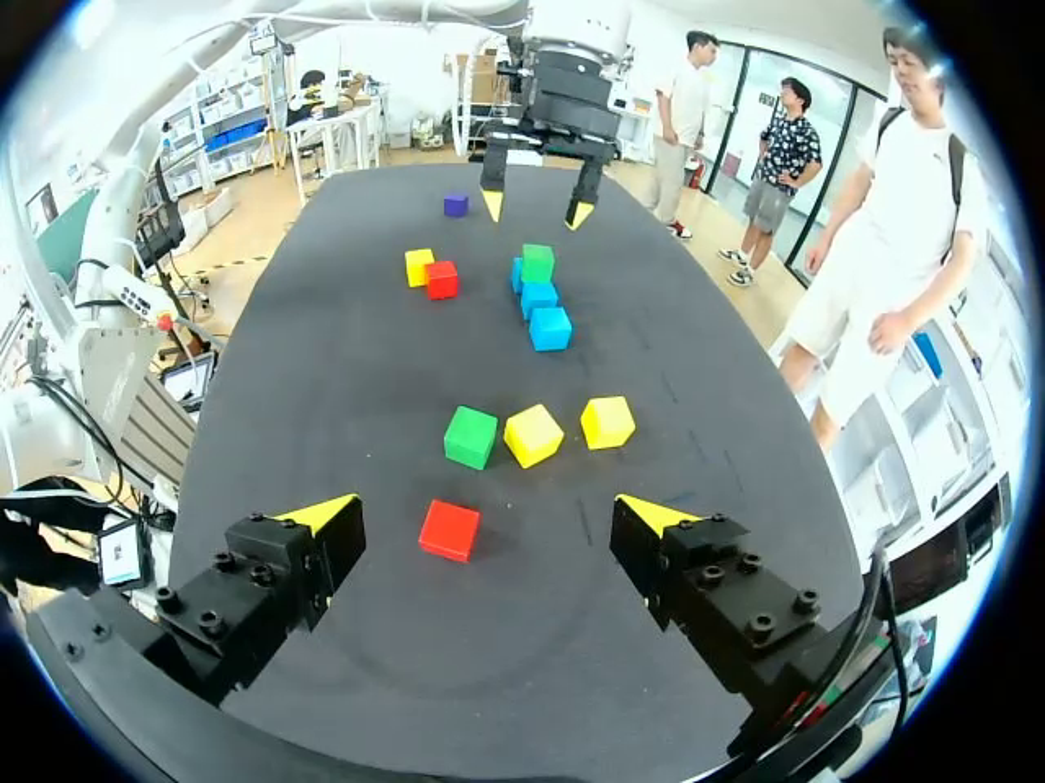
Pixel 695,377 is 0.0 inches above the table.
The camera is 9.3 inches above the table.
